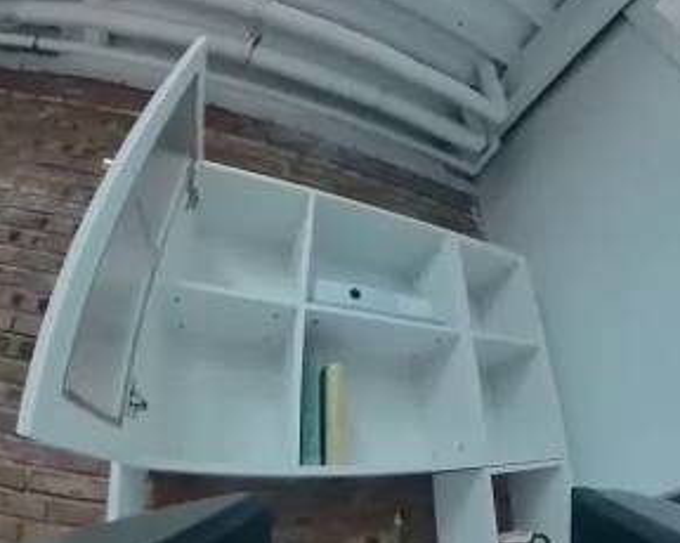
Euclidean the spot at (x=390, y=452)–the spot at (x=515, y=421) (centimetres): 45.0
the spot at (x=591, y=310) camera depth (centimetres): 102.7
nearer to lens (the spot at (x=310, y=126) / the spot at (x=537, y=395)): spot at (x=537, y=395)
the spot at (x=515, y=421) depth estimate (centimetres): 100.8
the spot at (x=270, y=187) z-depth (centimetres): 99.8
